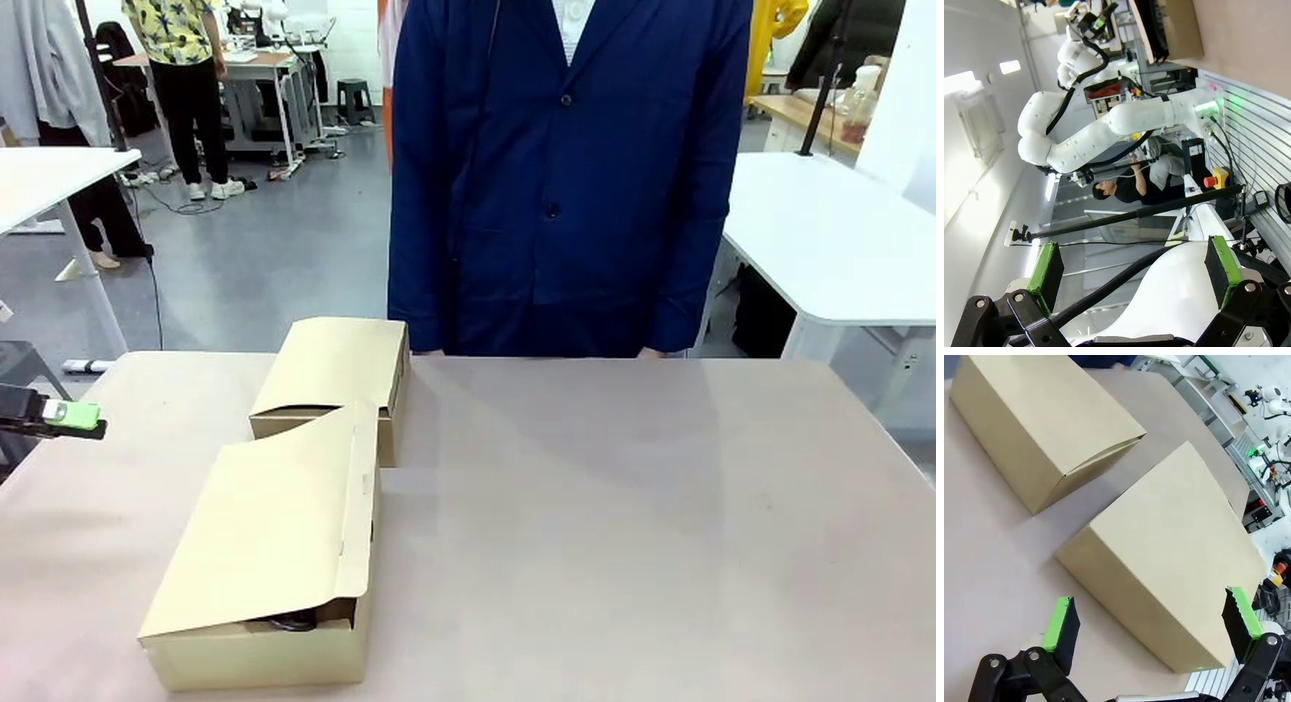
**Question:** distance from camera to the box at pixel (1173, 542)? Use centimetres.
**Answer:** Along the camera's viewing axis, the box at pixel (1173, 542) is 31.0 centimetres out.

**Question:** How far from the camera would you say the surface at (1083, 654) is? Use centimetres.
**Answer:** The estimated depth of the surface at (1083, 654) from the camera is 27.7 centimetres.

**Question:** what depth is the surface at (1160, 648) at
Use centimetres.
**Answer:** The estimated depth of the surface at (1160, 648) from the camera is 31.4 centimetres.

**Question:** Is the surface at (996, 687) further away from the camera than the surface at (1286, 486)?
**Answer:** No.

